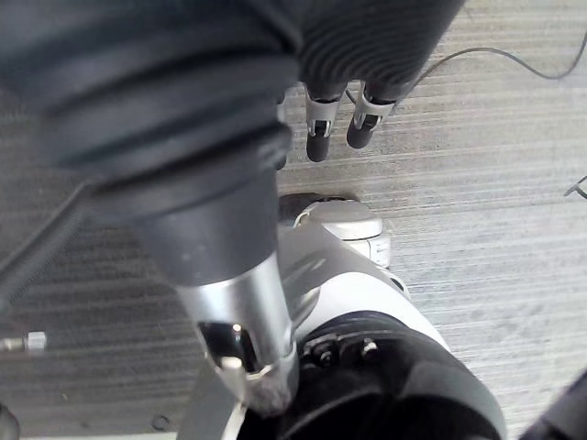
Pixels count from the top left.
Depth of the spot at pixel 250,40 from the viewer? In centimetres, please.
Somewhere near 4.8 centimetres.
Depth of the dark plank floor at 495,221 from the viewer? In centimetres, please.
Somewhere near 60.5 centimetres.
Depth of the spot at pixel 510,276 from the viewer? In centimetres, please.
Somewhere near 63.0 centimetres.
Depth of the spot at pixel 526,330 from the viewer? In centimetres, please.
Somewhere near 65.5 centimetres.
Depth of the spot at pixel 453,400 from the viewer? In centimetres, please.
Somewhere near 11.7 centimetres.
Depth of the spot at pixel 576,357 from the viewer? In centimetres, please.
Somewhere near 66.9 centimetres.
